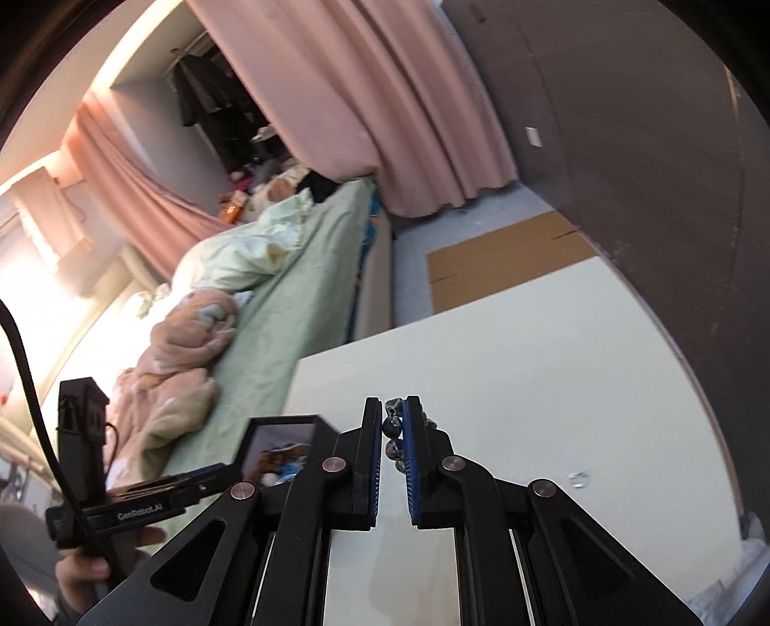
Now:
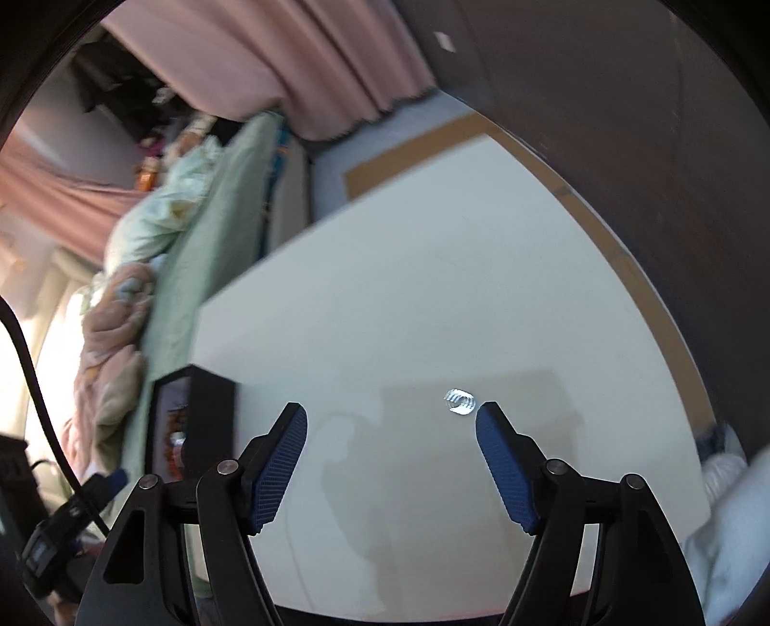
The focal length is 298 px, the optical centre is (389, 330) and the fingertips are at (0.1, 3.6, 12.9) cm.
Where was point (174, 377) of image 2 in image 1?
[282, 421]
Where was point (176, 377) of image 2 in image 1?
[285, 421]
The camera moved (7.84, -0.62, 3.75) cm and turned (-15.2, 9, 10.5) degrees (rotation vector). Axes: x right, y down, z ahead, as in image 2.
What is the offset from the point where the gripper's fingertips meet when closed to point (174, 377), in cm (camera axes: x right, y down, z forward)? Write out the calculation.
In image 1: (282, 421)
Lens distortion: too large to triangulate
Depth: about 24.1 cm
Right of the camera: about -21.7 cm
Down from the camera: about 4.7 cm
Offset = (right, down, depth) - fingertips = (-21.7, 4.7, 24.1) - (0.1, 3.6, 12.9) = (-21.8, 1.1, 11.2) cm
Between the fingers? no
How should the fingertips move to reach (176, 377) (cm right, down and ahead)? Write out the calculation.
In image 1: (285, 421)
Lens distortion: too large to triangulate
Depth: about 24.1 cm
Right of the camera: about -21.4 cm
Down from the camera: about 4.7 cm
Offset = (right, down, depth) - fingertips = (-21.4, 4.7, 24.1) - (0.1, 3.6, 12.9) = (-21.5, 1.1, 11.2) cm
Between the fingers? no
